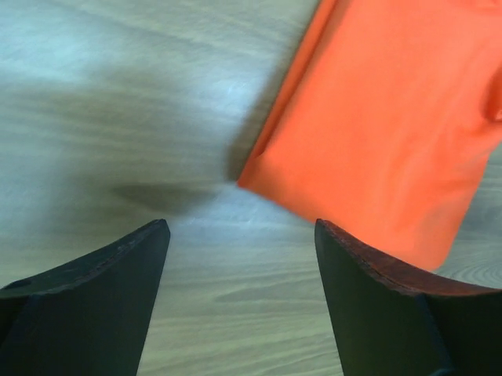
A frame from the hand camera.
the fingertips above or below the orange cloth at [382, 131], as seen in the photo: Below.
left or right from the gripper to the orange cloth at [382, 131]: Right.
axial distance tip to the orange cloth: 8.8cm.
